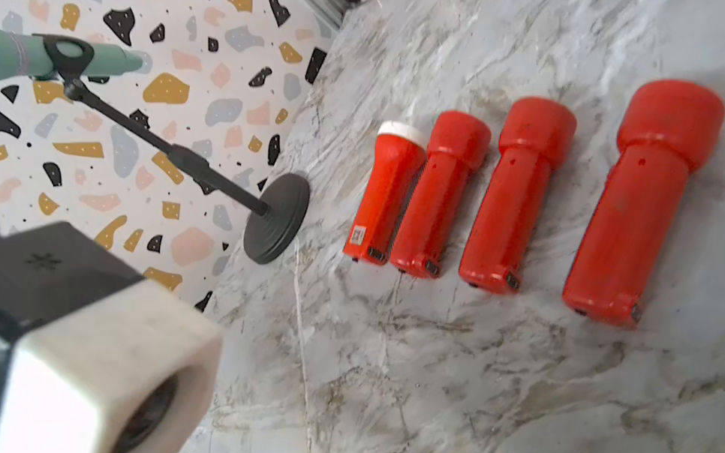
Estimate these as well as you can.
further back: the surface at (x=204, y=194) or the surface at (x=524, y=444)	the surface at (x=204, y=194)
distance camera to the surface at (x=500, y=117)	421 mm
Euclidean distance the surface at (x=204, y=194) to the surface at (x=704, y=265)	638 mm
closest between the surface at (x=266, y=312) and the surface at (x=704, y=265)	the surface at (x=704, y=265)
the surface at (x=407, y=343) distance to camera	380 mm
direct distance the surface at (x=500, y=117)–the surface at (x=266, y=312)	310 mm
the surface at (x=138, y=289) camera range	96 mm
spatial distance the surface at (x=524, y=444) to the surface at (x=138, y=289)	251 mm
